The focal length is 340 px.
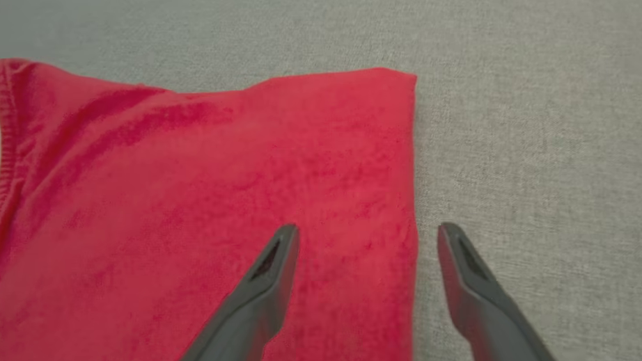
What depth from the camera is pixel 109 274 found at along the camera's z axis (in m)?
0.139

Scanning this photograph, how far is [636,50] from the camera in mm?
183

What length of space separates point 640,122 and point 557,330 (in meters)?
0.120

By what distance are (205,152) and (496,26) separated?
0.199m

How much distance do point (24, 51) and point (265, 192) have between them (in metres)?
0.315

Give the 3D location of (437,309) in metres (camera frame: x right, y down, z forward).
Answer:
(0.045, 0.050, 0.130)

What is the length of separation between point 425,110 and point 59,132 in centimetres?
18.2

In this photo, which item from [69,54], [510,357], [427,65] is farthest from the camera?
[69,54]

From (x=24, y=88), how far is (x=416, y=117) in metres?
0.195

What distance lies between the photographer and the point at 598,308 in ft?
0.387

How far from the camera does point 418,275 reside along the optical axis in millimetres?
138

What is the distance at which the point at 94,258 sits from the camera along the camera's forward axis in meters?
0.143

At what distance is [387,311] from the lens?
11.0 cm

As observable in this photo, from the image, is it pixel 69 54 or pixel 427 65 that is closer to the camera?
pixel 427 65

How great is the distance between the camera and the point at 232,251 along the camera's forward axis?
0.133 metres

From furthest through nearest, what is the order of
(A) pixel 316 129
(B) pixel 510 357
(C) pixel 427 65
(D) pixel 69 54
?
(D) pixel 69 54 > (C) pixel 427 65 > (A) pixel 316 129 > (B) pixel 510 357

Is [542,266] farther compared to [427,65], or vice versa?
[427,65]

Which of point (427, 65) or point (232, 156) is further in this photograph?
point (427, 65)

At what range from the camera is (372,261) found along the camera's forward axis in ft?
0.389

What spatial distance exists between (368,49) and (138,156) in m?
0.147

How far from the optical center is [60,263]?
14.6 centimetres

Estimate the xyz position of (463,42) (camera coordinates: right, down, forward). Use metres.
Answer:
(0.091, -0.089, 0.212)

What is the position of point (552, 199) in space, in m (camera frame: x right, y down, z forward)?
(0.103, 0.009, 0.143)
